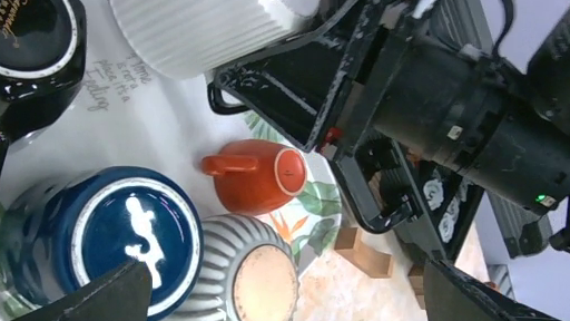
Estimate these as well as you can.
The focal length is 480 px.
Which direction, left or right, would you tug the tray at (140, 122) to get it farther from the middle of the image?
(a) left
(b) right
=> (a) left
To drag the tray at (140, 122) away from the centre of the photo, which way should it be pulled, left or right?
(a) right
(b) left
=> (b) left
